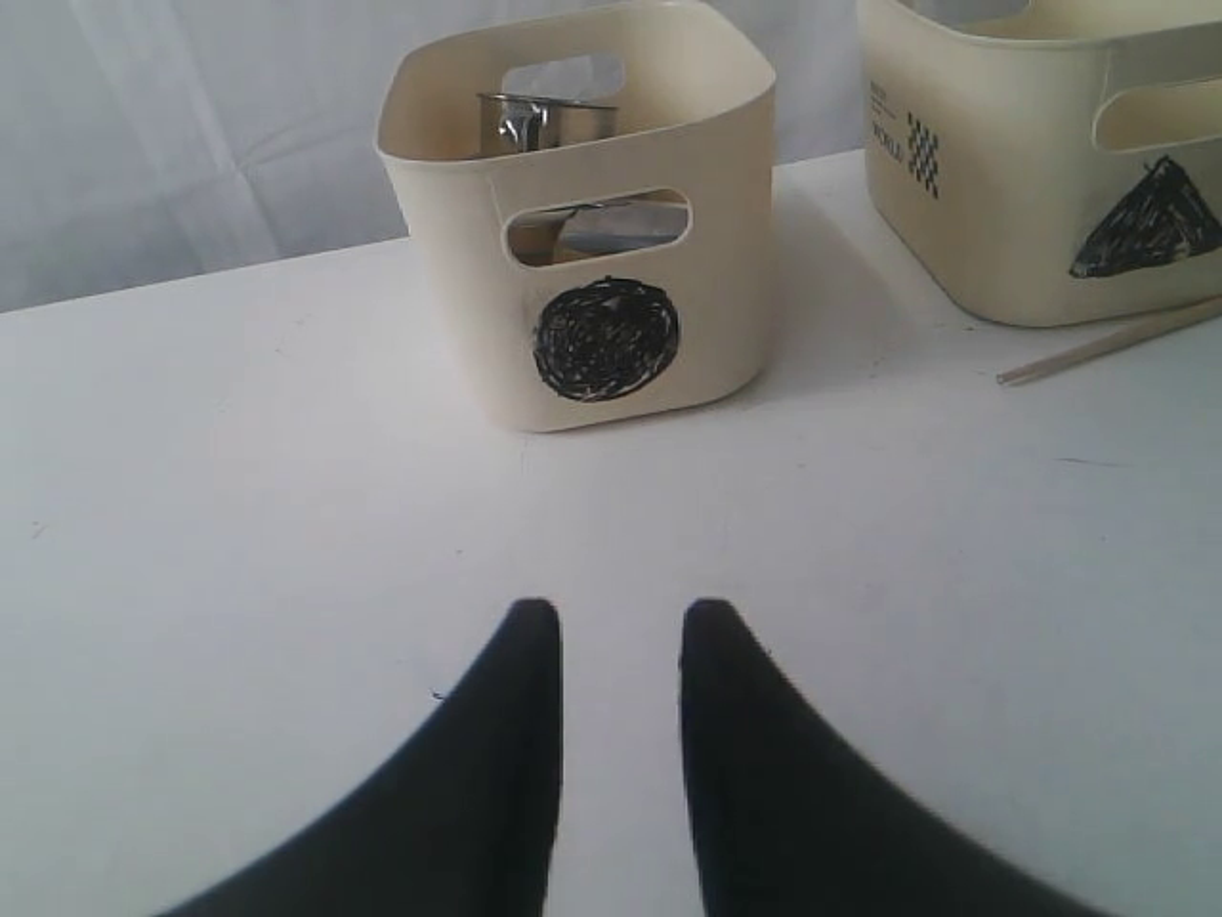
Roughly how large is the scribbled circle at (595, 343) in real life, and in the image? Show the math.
True size ≈ 6.9 cm
Endpoints: (536, 364), (677, 315)
Apparent size = √((677 − 536)² + (364 − 315)²) = 149 px
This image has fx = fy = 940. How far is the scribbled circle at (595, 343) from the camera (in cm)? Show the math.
Depth = focal length × true size ÷ apparent size = 940 × 6.9 ÷ 149 = 43.5 cm
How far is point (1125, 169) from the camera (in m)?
0.424
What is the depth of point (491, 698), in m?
0.090
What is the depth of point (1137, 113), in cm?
47.1
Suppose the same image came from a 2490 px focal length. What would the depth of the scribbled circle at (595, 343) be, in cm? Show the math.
Depth = focal length × true size ÷ apparent size = 2490 × 6.9 ÷ 149 = 115.3 cm
